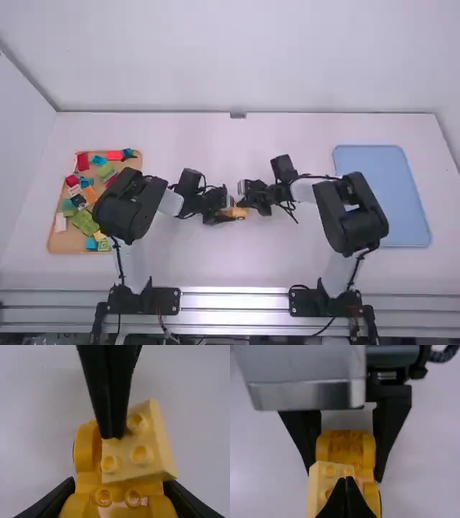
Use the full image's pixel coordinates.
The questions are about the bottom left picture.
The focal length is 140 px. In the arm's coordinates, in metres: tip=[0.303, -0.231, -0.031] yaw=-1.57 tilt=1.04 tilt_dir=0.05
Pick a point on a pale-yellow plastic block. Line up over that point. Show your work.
Pale-yellow plastic block: at (129, 471)
Where the gripper would land: (118, 483)
Error right in the picture ~ 0.008 m
Error up in the picture ~ -0.003 m
Picture right, in the arm's axes = (cos(yaw), sin(yaw)) = (cos(-1.57), sin(-1.57)) = (0.001, -1.000)
Picture up, in the arm's axes = (-sin(yaw), cos(yaw)) = (1.000, 0.001)
Move = error right * picture right + error up * picture up = 0.008 * (0.001, -1.000) + (-0.003) * (1.000, 0.001) = (-0.003, -0.008) m
Target = tip + move = (0.303, -0.231) + (-0.003, -0.008) = (0.300, -0.239) m
Length of the move = sqrt((-0.003)**2 + (-0.008)**2) = 0.009 m
Lined up to begin with (within 0.02 m)? 0.009 < 0.02, so yes
